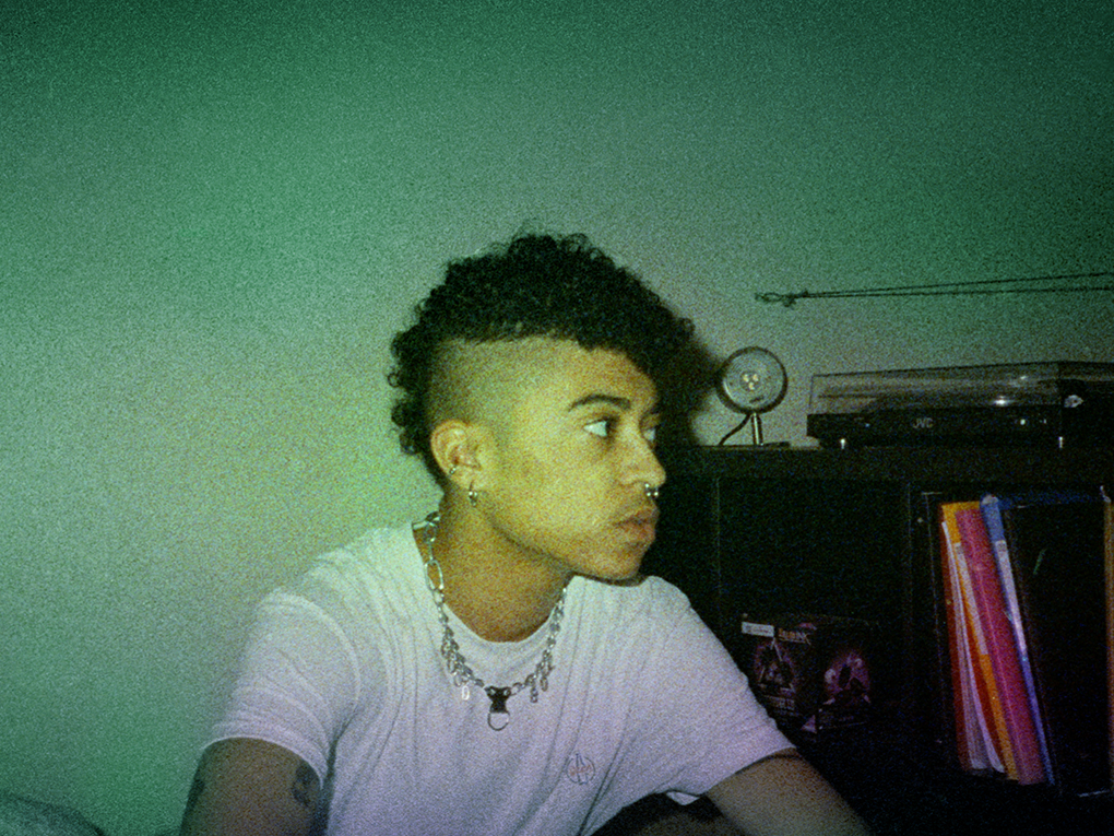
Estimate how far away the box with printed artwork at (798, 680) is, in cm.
132.7
